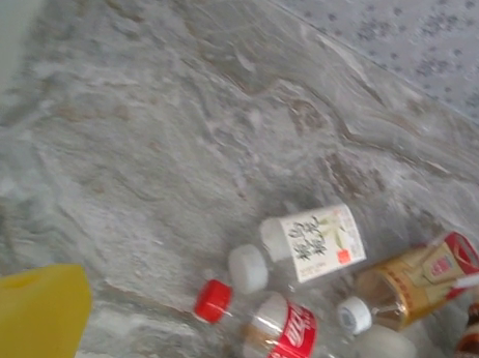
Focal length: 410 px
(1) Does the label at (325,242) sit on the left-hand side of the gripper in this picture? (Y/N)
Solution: N
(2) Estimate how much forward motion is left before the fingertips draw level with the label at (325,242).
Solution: 23.1 cm
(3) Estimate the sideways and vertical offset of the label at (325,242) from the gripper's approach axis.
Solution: right: 3.3 cm, down: 18.2 cm
